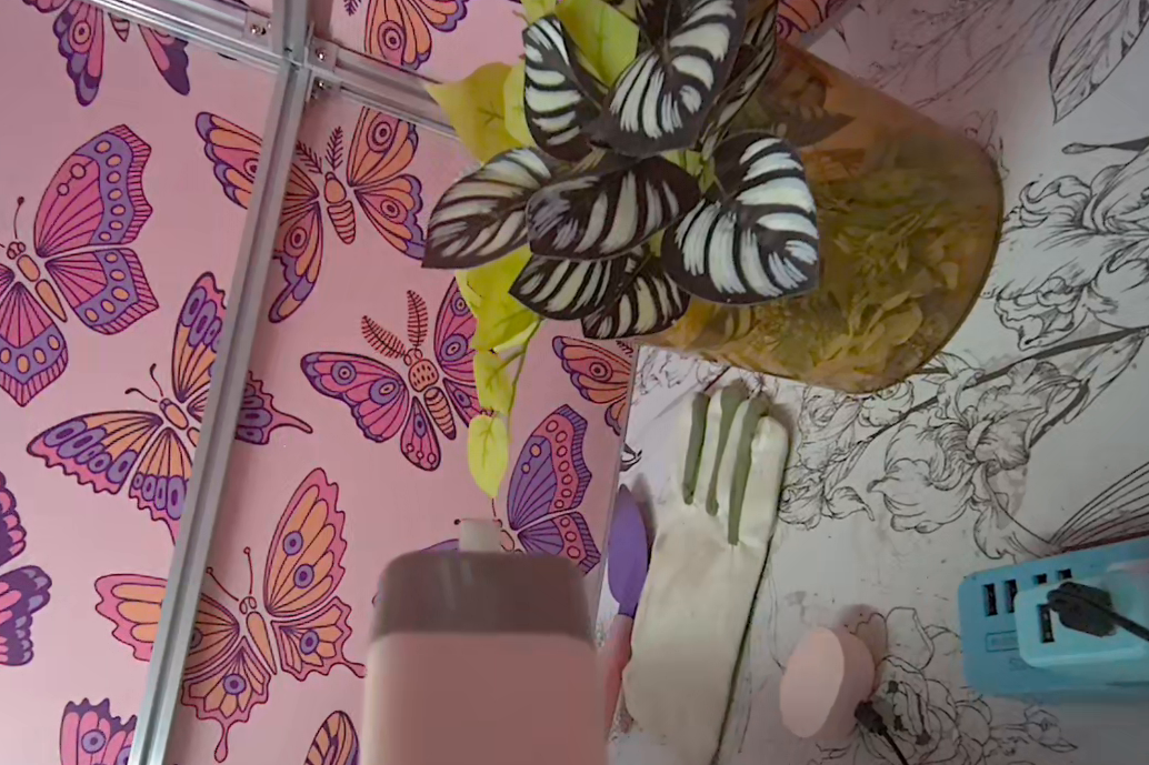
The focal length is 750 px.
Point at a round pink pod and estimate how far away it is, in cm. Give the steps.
Position in the image: (826, 683)
Opposite edges: (802, 737), (850, 632)
Apparent size = sqrt((850 - 802)^2 + (737 - 632)^2) = 115 px
Physical size ≈ 5.9 cm
Depth = focal length * physical size / apparent size = 750 * 5.9 / 115 = 38.5 cm
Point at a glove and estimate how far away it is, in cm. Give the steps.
Position in the image: (715, 521)
Opposite edges: (661, 737), (747, 396)
Apparent size = sqrt((747 - 661)^2 + (737 - 396)^2) = 352 px
Physical size ≈ 24.6 cm
Depth = focal length * physical size / apparent size = 750 * 24.6 / 352 = 52.4 cm
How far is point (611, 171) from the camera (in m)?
0.265
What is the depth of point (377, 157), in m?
0.782
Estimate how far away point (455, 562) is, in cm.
8.5
